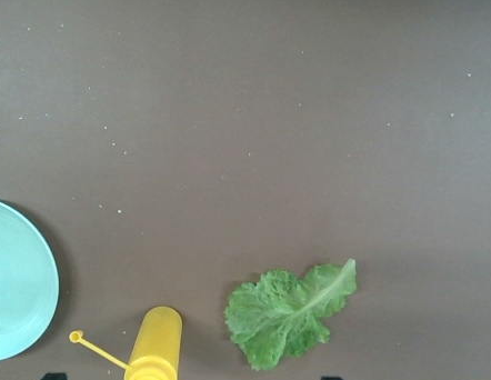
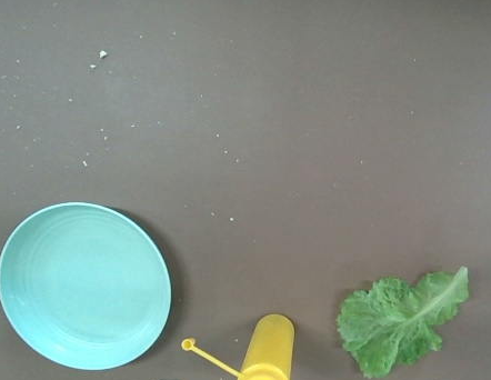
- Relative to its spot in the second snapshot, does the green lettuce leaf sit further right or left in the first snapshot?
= left
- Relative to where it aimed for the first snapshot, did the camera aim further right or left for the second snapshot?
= left
